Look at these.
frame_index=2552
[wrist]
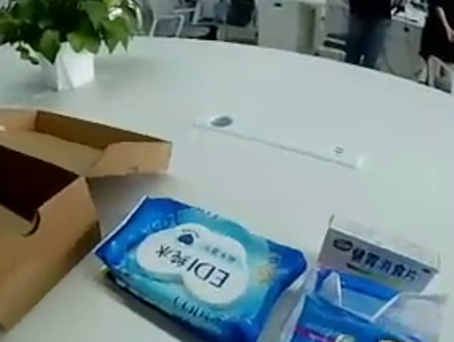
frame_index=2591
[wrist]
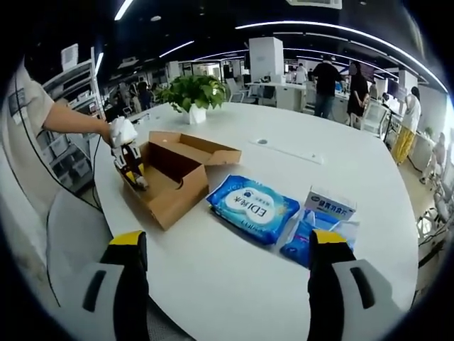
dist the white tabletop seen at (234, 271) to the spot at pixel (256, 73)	233 inches
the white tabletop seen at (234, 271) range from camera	9 inches
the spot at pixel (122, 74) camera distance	163 inches
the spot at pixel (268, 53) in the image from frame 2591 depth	159 inches
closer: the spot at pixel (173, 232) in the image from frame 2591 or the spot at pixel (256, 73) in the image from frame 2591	The spot at pixel (173, 232) in the image from frame 2591
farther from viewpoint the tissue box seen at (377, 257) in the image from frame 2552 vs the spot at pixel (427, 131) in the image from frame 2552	The spot at pixel (427, 131) in the image from frame 2552
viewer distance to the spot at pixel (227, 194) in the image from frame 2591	13 inches
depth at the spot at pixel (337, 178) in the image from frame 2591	15 inches
